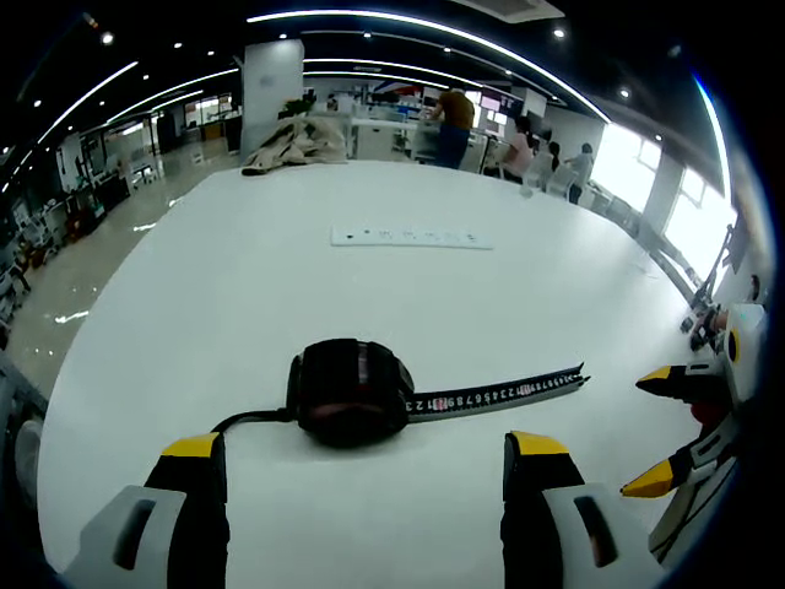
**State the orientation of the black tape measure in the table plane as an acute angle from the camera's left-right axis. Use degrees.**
7

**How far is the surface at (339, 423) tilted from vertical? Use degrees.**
4

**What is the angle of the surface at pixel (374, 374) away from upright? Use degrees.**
66

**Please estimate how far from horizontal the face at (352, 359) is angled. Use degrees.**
4

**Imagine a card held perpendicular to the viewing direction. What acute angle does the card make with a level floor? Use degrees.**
49

